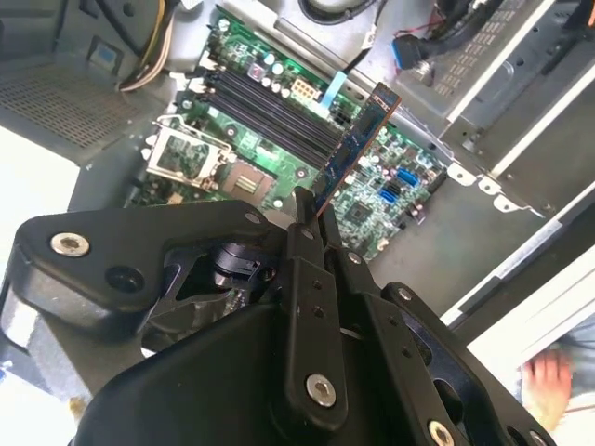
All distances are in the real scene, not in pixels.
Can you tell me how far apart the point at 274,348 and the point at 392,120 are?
299 mm

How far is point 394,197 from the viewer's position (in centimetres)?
35.5

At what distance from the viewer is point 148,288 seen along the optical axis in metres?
0.071

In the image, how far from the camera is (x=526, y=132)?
19.2cm

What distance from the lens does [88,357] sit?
2.49 inches

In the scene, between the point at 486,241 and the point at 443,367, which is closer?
the point at 443,367

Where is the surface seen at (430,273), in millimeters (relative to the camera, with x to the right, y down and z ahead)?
(114, 44, 312)

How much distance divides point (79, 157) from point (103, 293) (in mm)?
174

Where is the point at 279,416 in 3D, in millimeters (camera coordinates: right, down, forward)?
(-3, 32, 60)

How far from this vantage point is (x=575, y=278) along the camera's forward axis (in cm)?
43.7

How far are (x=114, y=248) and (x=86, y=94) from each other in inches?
9.71

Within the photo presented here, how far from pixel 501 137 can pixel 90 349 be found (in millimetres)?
351

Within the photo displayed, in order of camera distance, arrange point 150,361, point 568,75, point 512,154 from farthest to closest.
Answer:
point 568,75, point 512,154, point 150,361

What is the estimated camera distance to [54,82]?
0.835 ft

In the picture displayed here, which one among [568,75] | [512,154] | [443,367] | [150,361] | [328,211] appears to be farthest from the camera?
[568,75]

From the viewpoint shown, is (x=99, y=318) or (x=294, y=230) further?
(x=294, y=230)

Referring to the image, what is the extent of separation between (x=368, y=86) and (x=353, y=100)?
0.019 metres

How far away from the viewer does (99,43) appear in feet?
1.003

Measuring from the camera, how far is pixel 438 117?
0.212m

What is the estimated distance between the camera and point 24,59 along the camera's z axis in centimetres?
25.5

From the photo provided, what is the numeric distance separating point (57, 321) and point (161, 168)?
0.938ft

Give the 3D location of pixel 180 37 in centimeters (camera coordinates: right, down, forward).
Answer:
(-9.6, -15.3, 30.3)

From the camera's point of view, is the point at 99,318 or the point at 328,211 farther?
the point at 328,211
